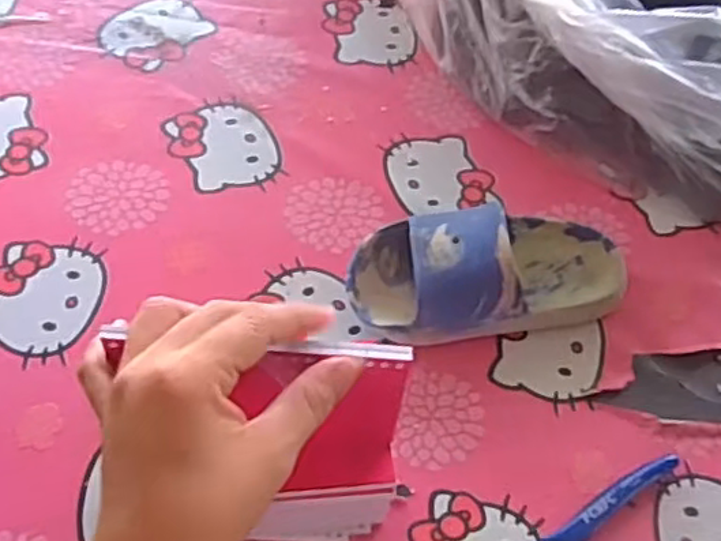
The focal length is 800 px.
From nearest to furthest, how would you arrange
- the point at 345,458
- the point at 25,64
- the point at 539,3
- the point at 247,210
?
the point at 345,458 → the point at 539,3 → the point at 247,210 → the point at 25,64

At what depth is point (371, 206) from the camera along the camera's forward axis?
1.836ft

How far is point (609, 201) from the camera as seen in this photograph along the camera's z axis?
57.5 centimetres

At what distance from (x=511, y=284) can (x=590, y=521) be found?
13.9cm

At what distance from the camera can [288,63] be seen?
62.8cm

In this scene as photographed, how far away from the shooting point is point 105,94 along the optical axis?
1.963ft

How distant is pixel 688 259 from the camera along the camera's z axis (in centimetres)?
55.4

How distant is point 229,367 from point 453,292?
211 mm

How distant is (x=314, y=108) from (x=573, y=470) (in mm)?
319

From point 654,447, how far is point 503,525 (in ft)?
0.350

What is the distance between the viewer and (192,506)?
0.278m

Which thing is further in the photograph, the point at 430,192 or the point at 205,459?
the point at 430,192

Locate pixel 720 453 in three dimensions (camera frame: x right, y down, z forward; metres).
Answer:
(0.214, 0.109, 0.475)

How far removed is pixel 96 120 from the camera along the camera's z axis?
22.96 inches

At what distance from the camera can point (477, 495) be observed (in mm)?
452

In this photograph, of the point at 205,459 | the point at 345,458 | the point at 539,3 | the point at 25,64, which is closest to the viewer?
the point at 205,459

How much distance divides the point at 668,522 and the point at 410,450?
0.496ft

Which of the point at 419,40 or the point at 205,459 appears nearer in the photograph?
the point at 205,459

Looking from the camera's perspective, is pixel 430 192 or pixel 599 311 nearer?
pixel 599 311

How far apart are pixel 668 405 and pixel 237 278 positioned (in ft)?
0.923

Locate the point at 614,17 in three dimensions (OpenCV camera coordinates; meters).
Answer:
(0.149, -0.149, 0.473)

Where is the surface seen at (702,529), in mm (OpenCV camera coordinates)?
(194, 147, 451)

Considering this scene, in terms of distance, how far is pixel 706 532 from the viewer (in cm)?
45.1
